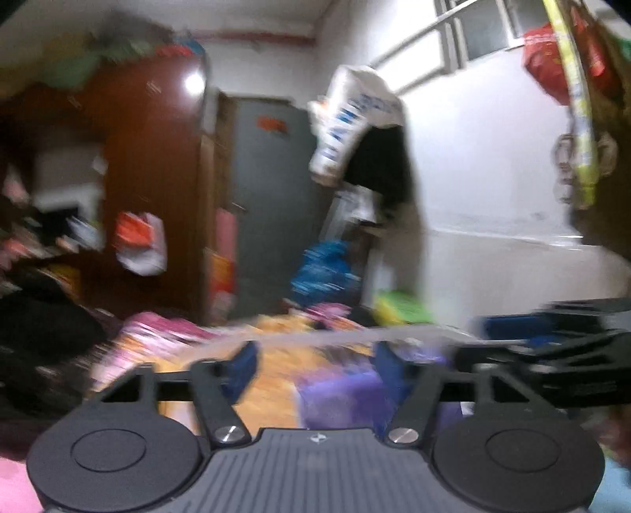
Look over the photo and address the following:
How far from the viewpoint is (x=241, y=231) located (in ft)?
8.169

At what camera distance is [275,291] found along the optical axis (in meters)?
2.678

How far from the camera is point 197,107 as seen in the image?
6.136 feet

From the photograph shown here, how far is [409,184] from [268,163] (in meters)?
1.562

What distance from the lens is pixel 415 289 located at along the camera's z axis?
1296mm

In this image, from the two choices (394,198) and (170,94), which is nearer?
(394,198)

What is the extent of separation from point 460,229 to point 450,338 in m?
0.851

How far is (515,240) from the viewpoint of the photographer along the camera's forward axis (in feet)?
2.524

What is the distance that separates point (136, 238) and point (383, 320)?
1818 millimetres

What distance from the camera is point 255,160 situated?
238.9 cm

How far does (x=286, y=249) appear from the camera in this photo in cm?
266.1

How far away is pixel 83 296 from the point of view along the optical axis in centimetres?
187.6

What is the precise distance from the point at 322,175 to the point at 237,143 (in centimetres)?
155.5

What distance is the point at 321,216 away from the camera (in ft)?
8.902

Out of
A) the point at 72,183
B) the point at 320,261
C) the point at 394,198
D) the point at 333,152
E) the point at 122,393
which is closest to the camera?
the point at 122,393

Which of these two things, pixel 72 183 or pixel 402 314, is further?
pixel 72 183

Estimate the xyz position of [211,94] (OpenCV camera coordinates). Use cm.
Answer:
(-102.0, -181.8, 229.6)

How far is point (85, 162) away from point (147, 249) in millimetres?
1312

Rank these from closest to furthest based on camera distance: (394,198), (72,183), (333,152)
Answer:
(333,152) → (394,198) → (72,183)

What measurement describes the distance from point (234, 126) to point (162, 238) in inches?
45.83

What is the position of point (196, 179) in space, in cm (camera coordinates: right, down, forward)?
(-93.1, -78.9, 204.8)

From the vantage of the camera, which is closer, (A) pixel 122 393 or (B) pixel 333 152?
(A) pixel 122 393

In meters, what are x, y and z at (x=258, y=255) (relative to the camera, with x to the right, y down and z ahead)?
(-0.511, -0.229, 2.582)
